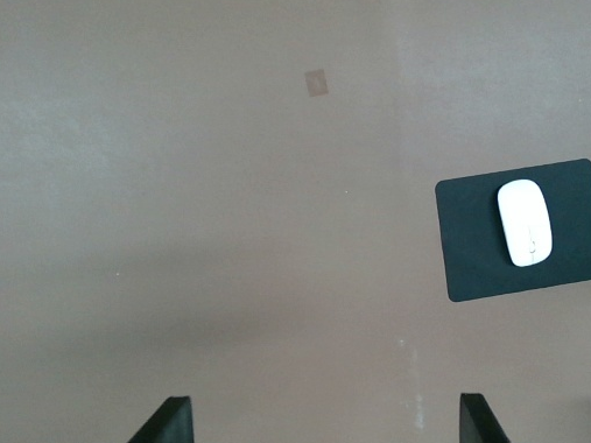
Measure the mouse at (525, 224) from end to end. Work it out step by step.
Real size ≈ 11.0 cm
Opposite edges: (516, 179), (534, 264)
Size in the image = sqrt((534 - 516)^2 + (264 - 179)^2) = 87 px
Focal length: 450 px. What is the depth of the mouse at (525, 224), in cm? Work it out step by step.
Distance from the camera = focal length * real size / size in the image = 450 * 11.0 / 87 = 56.9 cm
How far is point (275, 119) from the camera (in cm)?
54.9
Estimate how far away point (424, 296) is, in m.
0.596
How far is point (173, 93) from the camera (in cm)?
53.8
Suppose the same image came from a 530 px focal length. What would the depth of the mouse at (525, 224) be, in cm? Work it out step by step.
Distance from the camera = focal length * real size / size in the image = 530 * 11.0 / 87 = 67.0 cm
